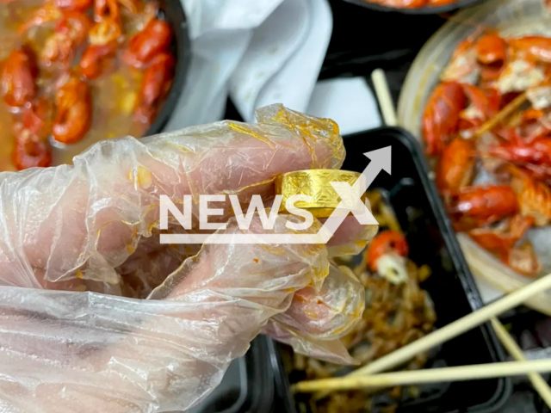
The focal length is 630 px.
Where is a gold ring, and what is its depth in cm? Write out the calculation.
Pixel: (314, 189)
Endpoints: (275, 191), (364, 194)
Apparent span = √((364 − 275)² + (194 − 191)²) = 89 px
True span ≈ 2.3 cm
Distance = focal length × true span ÷ apparent span = 630 × 2.3 ÷ 89 = 16.3 cm
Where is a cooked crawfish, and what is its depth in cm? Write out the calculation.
Pixel: (442, 115)
Endpoints: (430, 154), (453, 82)
Apparent span = √((453 − 430)² + (154 − 82)²) = 76 px
True span ≈ 3.3 cm
Distance = focal length × true span ÷ apparent span = 630 × 3.3 ÷ 76 = 27.4 cm
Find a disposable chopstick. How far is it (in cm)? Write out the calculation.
Pixel: (384, 97)
Endpoints: (376, 69), (392, 126)
Apparent span = √((392 − 376)² + (126 − 69)²) = 59 px
True span ≈ 2.5 cm
Distance = focal length × true span ÷ apparent span = 630 × 2.5 ÷ 59 = 26.7 cm
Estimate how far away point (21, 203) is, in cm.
16.9
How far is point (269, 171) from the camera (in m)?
0.176
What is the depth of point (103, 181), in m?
0.171
